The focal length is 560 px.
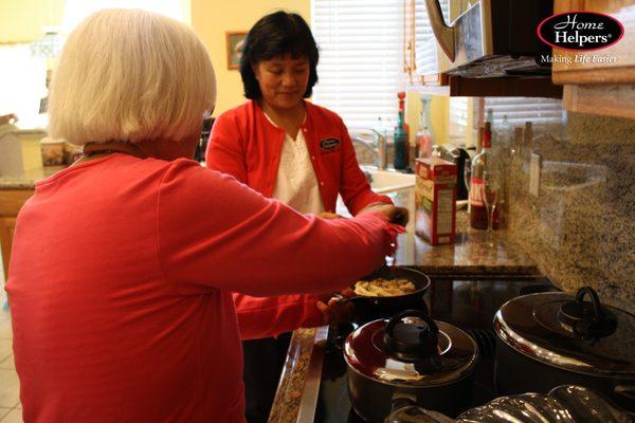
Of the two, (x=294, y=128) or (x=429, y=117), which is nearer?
(x=294, y=128)

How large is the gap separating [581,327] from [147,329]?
607 millimetres

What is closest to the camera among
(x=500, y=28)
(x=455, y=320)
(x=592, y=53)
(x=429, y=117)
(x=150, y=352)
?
(x=592, y=53)

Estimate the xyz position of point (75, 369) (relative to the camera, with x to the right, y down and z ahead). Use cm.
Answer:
(-34, 22, 78)

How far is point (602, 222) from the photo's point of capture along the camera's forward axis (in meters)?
1.19

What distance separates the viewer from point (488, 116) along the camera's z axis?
213cm

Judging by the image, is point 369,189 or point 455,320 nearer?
point 455,320

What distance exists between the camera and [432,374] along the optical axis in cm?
78

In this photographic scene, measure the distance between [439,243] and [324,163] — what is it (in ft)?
1.48

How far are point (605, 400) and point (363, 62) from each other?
360cm

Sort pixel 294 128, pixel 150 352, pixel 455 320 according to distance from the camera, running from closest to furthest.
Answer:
pixel 150 352 < pixel 455 320 < pixel 294 128

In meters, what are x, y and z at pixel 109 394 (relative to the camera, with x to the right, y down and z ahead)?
(-0.29, 0.26, 0.78)

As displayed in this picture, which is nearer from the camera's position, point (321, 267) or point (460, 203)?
point (321, 267)

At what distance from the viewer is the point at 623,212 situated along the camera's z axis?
1.10 meters

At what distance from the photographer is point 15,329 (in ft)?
2.82

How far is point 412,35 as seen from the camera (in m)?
2.12

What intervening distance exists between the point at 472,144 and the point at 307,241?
204 cm

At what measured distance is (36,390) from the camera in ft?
2.72

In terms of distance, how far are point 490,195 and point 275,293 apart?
4.39 feet

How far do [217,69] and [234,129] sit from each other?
2.39 metres

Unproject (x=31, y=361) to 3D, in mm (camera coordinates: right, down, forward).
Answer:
(-421, 220, 823)

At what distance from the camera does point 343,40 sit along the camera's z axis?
390 centimetres

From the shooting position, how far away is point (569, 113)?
1353 millimetres
